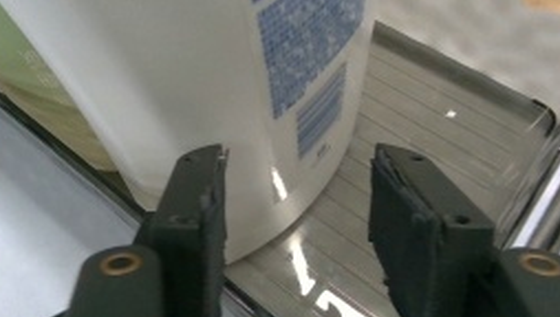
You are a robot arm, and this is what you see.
How far apart are the point at (545, 56) and the point at (395, 232) in real space, point to point?
A. 35 mm B. 140 mm C. 70 mm
-> B.
How far apart are the point at (428, 38) and the point at (404, 78) in real space, point to point? No need to be exact.
-> 23 mm
How far apart are the point at (422, 111) and the point at (42, 205) in real space, point to point?
A. 257 mm B. 170 mm
-> B.
How far back is the point at (404, 78) relative to the point at (395, 232), as seen by the camera?
A. 81 mm B. 128 mm
-> B.
